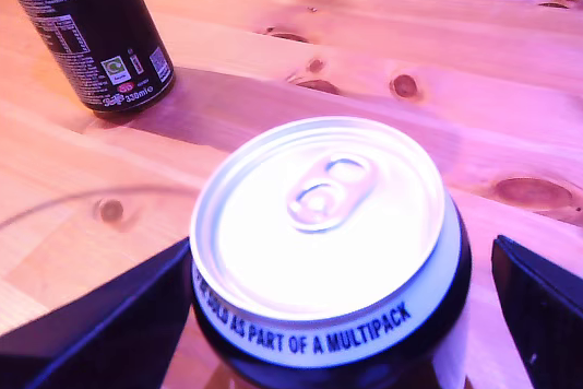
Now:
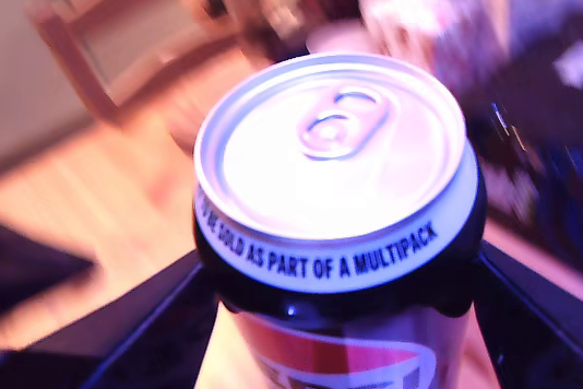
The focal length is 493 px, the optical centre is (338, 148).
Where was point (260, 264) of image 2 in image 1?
moved
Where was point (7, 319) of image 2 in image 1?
out of view
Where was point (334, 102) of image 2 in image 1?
moved
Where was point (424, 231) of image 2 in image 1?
moved
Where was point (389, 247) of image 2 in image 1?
moved
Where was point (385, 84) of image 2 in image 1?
moved
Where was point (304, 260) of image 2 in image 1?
moved
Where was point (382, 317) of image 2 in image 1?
on the gripper
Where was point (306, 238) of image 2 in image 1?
moved
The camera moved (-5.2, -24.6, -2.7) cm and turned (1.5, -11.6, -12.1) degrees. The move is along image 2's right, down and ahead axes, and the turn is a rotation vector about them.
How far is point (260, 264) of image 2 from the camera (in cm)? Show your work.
Same point in image 1: it moved, so can't triangulate
Depth by eye ≈ 8.2 cm
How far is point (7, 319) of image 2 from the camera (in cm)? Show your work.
Same point in image 1: out of view, so can't triangulate
Depth by eye ≈ 23.8 cm
